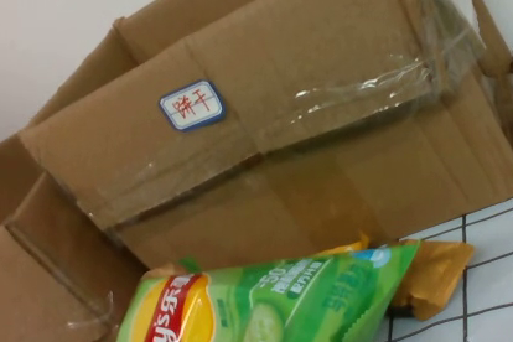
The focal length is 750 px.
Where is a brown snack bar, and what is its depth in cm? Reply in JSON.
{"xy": [438, 268], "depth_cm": 43.0}
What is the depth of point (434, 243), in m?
0.443
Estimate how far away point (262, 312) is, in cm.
36.9
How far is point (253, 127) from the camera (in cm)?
43.5
